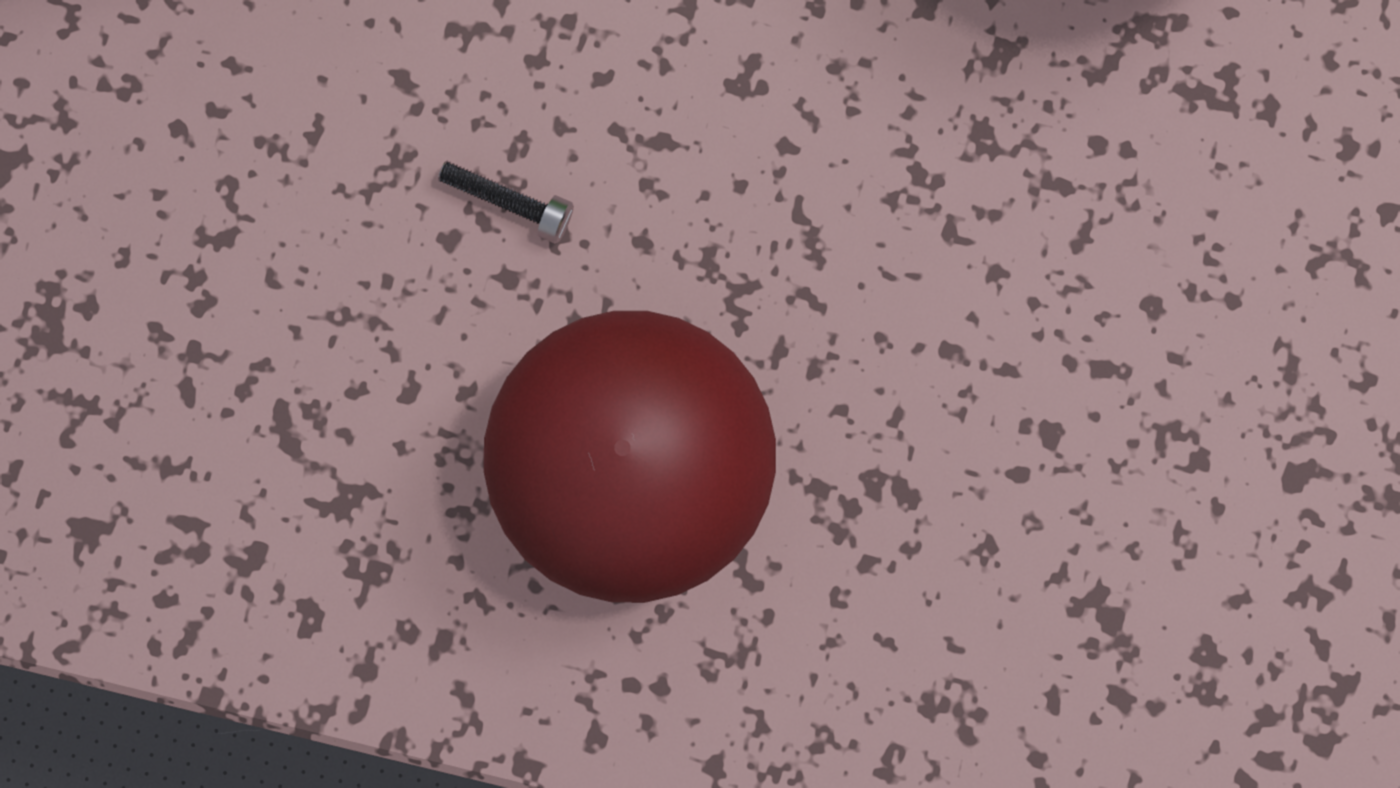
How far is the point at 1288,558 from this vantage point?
0.362 meters

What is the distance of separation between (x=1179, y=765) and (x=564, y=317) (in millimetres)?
158

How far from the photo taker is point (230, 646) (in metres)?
0.362

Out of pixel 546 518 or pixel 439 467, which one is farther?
pixel 439 467

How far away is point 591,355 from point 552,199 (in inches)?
2.25

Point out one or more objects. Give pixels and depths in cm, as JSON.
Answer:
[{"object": "bolt", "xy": [512, 200], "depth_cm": 36.3}]

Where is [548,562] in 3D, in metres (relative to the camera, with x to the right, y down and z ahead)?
(-0.028, 0.031, 0.322)

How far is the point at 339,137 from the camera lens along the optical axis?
37.2 centimetres

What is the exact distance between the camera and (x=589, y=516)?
1.019ft

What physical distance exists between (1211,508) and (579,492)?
0.457 ft

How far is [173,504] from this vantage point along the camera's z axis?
0.365 metres

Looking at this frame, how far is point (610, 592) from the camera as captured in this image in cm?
32.3

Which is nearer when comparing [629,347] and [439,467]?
[629,347]

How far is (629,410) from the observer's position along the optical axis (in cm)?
31.0

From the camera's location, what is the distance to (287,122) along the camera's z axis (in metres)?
0.372

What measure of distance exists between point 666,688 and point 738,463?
6.7 cm

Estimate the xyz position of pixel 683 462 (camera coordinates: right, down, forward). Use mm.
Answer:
(-3, 12, 310)
